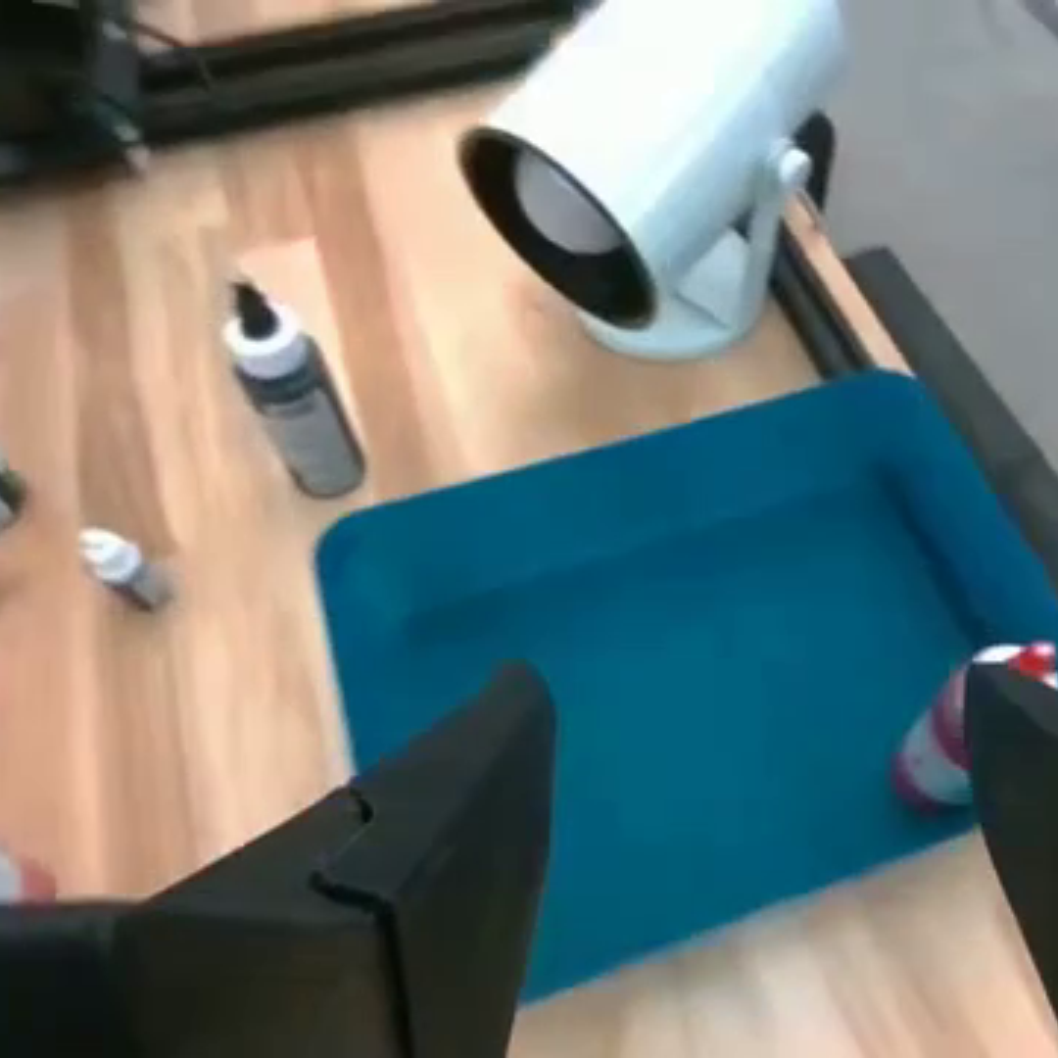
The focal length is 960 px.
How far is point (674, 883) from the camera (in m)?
0.356
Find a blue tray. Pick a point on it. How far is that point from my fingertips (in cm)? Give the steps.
Where the fingertips would meet: pixel (762, 698), depth: about 10.9 cm
Blue tray: pixel (747, 571), depth: about 42.8 cm
Forward = object depth - fingertip depth = 42.8 - 10.9 = 31.9 cm
Right of the fingertips: about 2.4 cm
Down from the fingertips: about -0.2 cm
Distance = sqrt(forward^2 + right^2 + down^2) = sqrt(31.9^2 + 2.4^2 + (-0.2)^2) = 32.0 cm
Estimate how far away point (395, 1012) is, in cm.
6.0
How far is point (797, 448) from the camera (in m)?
0.421
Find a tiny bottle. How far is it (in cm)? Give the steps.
Position in the image: (286, 380)
Edges: (252, 407), (323, 371)
Size in pixels = sqrt((323 - 252)^2 + (407 - 371)^2) = 80 px
Physical size: about 3.2 cm
Depth = focal length * physical size / size in pixels = 960 * 3.2 / 80 = 38.4 cm
